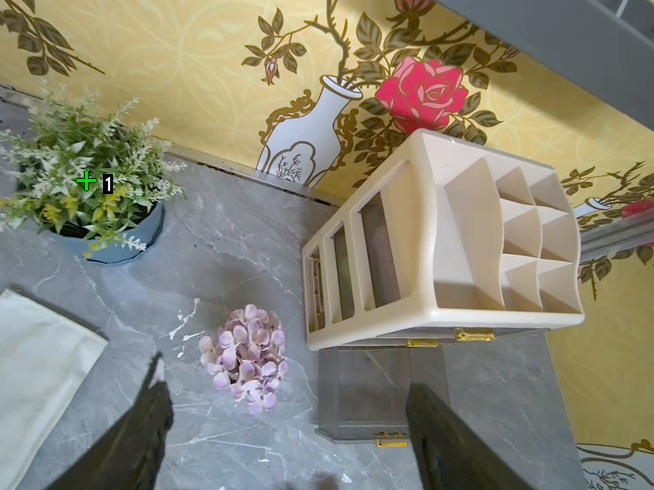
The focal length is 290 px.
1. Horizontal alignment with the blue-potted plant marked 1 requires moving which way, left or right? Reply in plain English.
Left, as far as I can tell.
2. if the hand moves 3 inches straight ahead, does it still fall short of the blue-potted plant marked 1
yes
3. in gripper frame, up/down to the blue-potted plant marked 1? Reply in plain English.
Approximately 0.6 inches up.
